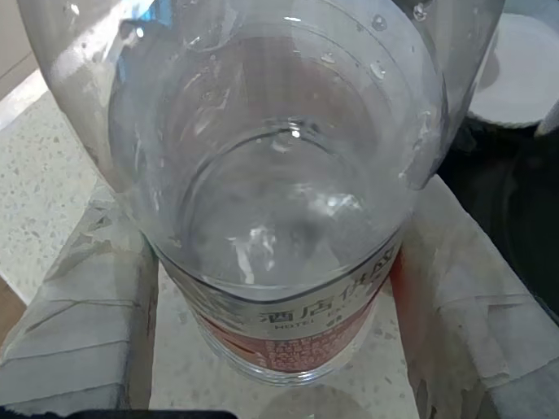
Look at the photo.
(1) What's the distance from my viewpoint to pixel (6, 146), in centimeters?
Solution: That's 30.0 cm.
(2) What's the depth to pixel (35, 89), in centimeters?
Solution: The camera is 137.3 cm from pixel (35, 89).
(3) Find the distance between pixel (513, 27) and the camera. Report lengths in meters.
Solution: About 0.313 m from the camera.
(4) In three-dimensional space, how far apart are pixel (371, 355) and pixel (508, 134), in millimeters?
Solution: 133 mm
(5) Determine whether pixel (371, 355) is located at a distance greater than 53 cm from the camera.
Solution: No
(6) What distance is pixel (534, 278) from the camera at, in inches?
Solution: Depth: 9.3 in.
